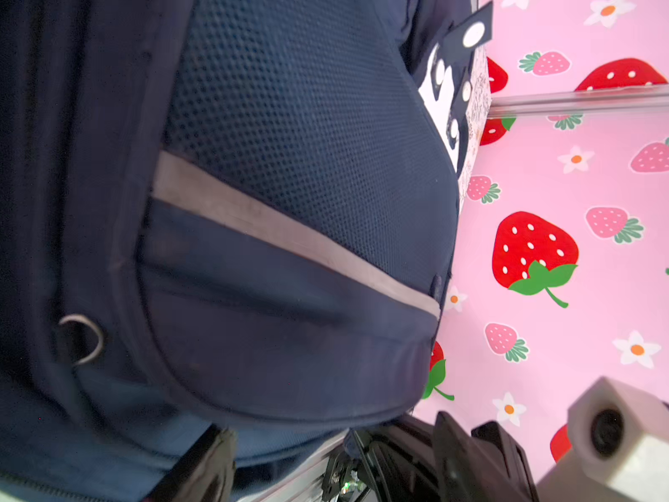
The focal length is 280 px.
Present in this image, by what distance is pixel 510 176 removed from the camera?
726 mm

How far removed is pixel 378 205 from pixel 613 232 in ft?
2.39

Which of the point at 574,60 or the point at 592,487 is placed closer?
the point at 592,487

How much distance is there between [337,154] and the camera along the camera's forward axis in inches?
4.24

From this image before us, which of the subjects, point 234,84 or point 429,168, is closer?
point 234,84

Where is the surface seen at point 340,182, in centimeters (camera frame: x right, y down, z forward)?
(0.2, -2.4, 11.0)

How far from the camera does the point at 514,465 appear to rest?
0.15 meters

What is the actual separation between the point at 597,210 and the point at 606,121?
0.19 metres

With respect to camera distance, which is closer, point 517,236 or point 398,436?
point 398,436

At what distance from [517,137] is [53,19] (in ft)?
2.91

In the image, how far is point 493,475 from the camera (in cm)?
6.5

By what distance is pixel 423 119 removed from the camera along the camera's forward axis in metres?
0.17

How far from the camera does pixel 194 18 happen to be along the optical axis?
0.211ft

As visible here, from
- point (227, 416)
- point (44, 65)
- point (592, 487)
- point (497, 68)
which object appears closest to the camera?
point (44, 65)

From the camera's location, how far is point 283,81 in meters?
0.08

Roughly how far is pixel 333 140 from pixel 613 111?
0.86 metres

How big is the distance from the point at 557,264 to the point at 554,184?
0.595 feet

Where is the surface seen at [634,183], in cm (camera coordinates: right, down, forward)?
(62.5, -13.0, 59.2)

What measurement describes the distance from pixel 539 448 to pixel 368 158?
0.75 metres

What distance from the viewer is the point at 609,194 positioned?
61.0 cm

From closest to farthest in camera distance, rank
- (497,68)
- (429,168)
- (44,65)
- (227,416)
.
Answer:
(44,65), (227,416), (429,168), (497,68)

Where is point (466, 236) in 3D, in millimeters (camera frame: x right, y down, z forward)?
(353, -33, 751)

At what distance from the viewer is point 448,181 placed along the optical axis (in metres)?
0.21
